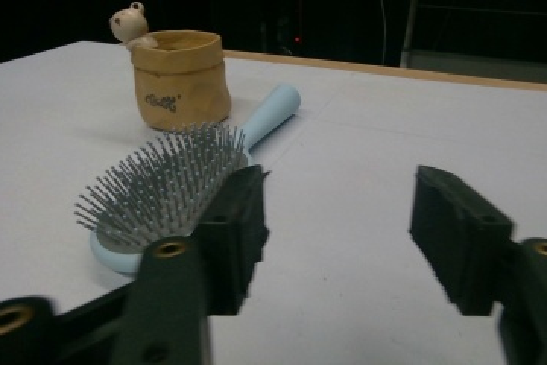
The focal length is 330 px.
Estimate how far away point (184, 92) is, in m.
0.276
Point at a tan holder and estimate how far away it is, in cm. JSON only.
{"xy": [180, 69], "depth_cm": 26.5}
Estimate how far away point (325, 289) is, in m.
0.168
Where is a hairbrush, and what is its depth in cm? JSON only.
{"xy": [143, 206], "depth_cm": 16.5}
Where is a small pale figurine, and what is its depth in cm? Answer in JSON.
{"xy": [128, 23], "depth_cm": 25.7}
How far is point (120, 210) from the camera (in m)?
0.165
